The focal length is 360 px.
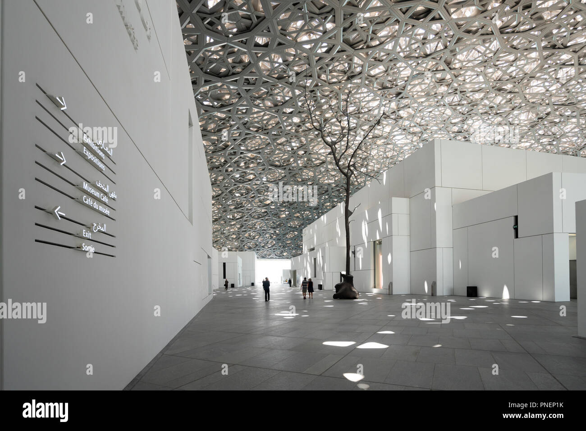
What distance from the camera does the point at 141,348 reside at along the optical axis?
5266 millimetres

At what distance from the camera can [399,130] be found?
41.6 metres

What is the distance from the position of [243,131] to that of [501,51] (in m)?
24.5

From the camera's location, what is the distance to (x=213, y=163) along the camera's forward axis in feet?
153

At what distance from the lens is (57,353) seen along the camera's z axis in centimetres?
271

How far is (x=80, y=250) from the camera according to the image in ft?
10.6

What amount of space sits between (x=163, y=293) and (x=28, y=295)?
4842mm

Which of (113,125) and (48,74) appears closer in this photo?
(48,74)

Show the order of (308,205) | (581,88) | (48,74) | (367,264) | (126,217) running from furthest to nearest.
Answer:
(308,205) → (581,88) → (367,264) → (126,217) → (48,74)

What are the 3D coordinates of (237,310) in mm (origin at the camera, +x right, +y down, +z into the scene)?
(-2290, 3945, 14977)

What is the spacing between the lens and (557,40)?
1059 inches

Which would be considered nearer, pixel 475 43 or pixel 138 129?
pixel 138 129

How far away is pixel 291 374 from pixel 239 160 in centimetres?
4385

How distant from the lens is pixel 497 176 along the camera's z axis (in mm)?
21594

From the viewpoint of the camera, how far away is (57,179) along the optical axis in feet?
9.16

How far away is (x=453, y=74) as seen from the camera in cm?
3114

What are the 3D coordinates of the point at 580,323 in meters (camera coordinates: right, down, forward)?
(5.63, 2.11, 7.07)

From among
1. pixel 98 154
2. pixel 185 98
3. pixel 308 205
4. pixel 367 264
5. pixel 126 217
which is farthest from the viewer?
pixel 308 205

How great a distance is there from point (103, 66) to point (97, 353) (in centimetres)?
295

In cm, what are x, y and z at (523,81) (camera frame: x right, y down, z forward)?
(2038, -1190, 3198)

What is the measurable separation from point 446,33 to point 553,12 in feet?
22.8
